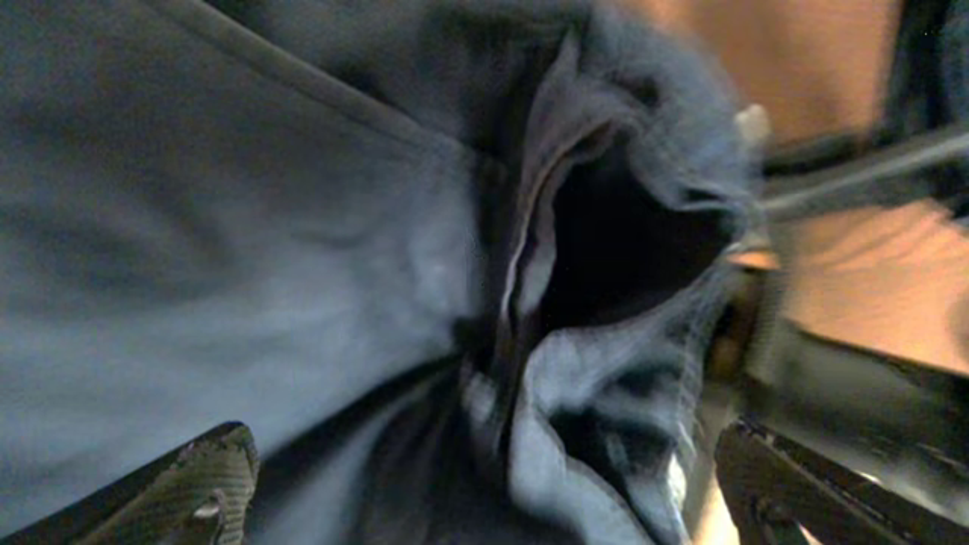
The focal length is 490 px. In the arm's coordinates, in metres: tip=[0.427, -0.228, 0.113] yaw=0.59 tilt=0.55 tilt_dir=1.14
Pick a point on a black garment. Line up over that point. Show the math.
Black garment: at (374, 211)
Going straight down, the gripper lands at: (349, 307)
Error right in the picture ≈ 0.011 m
Error up in the picture ≈ 0.038 m
Picture right, in the arm's axes = (cos(yaw), sin(yaw)) = (cos(0.59), sin(0.59)) = (0.831, 0.556)
Picture up, in the arm's axes = (-sin(yaw), cos(yaw)) = (-0.556, 0.831)
Move = error right × picture right + error up × picture up = 0.011 × (0.831, 0.556) + 0.038 × (-0.556, 0.831) = (-0.012, 0.038) m
New position = tip + move = (0.427, -0.228) + (-0.012, 0.038) = (0.415, -0.190) m
Length of the move = √((-0.012)² + 0.038²) = 0.040 m
Already lined up (within 0.02 m)? 0.040 ≥ 0.02, so no
